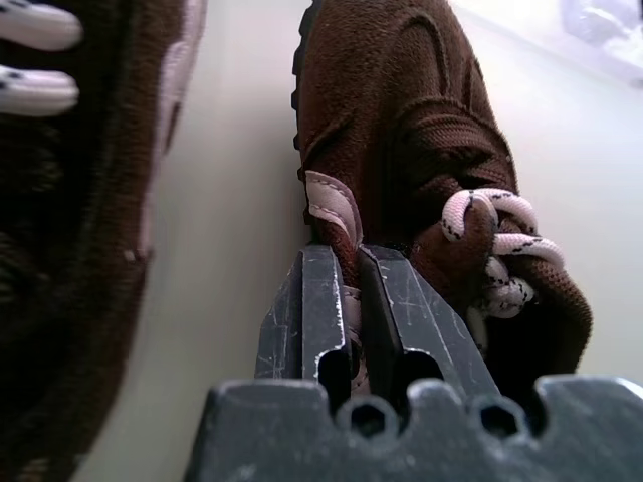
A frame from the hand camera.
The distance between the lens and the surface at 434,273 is 3.6 inches.
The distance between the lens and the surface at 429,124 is 4.4 inches.
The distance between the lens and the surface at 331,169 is 4.0 inches.
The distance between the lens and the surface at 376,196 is 4.2 inches.
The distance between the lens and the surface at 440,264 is 3.6 inches.
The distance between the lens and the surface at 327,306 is 2.7 inches.
